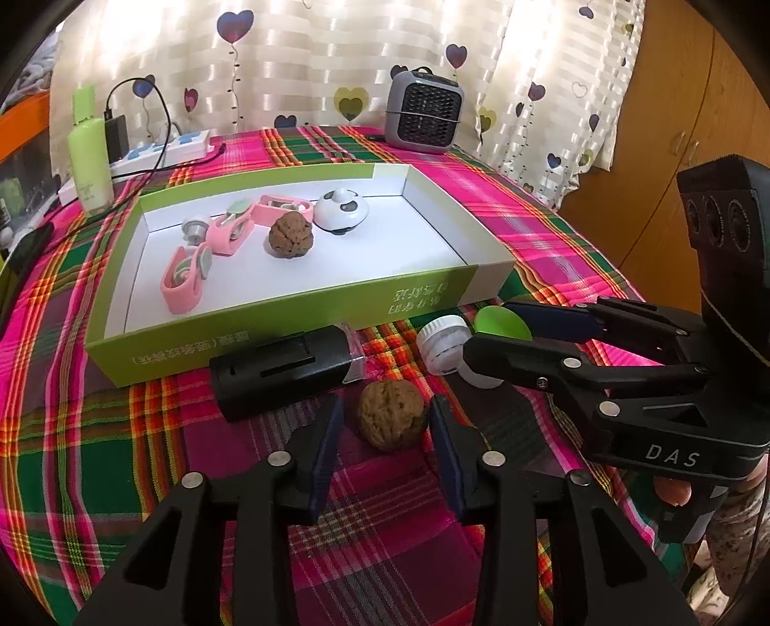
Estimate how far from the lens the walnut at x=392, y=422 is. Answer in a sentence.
From where the picture was taken, the walnut at x=392, y=422 is about 10.8 cm away.
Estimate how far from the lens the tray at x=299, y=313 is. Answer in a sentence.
From where the picture was taken, the tray at x=299, y=313 is about 12.5 cm away.
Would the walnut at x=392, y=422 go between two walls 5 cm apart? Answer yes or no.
Yes.
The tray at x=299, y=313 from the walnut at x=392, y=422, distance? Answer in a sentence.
Going straight from the tray at x=299, y=313 to the walnut at x=392, y=422 covers 6.0 cm.
